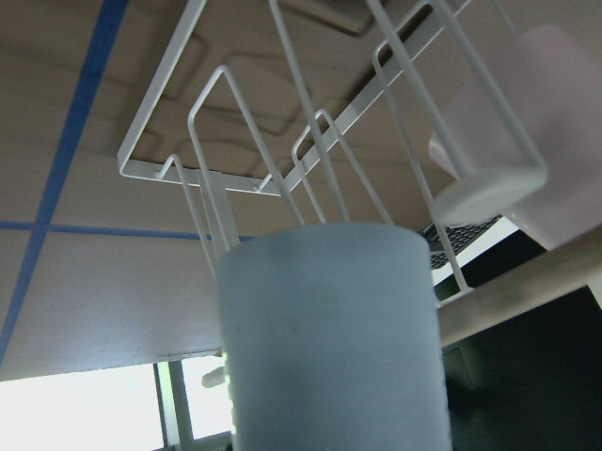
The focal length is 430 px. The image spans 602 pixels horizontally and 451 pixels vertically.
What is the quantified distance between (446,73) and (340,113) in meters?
0.077

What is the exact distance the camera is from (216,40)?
22.4 centimetres

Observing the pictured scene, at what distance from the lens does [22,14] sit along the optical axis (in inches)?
7.35

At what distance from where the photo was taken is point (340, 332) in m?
0.113

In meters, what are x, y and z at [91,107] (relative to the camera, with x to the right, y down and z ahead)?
(-0.116, -0.064, 0.240)

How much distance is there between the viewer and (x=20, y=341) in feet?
1.595

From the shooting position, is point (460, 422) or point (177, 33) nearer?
point (177, 33)

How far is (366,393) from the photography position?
4.34 inches

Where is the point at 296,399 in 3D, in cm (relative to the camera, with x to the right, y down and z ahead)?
(-0.1, 4.5, 11.0)

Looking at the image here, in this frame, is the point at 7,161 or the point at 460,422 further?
the point at 460,422

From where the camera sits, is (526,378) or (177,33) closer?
(177,33)

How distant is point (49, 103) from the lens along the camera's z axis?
0.754 ft

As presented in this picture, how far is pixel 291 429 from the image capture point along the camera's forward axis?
0.361 ft

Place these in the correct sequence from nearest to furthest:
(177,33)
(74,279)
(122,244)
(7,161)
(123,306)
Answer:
(177,33), (7,161), (122,244), (74,279), (123,306)

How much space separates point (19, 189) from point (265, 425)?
0.817 ft

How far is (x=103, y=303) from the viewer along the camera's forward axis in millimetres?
464

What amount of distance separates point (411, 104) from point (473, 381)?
46.1cm

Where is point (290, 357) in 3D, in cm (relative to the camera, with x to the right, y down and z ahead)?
(-0.3, 3.5, 11.2)

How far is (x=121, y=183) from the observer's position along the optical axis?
301 millimetres

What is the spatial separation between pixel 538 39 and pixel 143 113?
196mm

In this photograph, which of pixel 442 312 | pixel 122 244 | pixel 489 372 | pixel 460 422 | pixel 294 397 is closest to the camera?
pixel 294 397

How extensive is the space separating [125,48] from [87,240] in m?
0.188
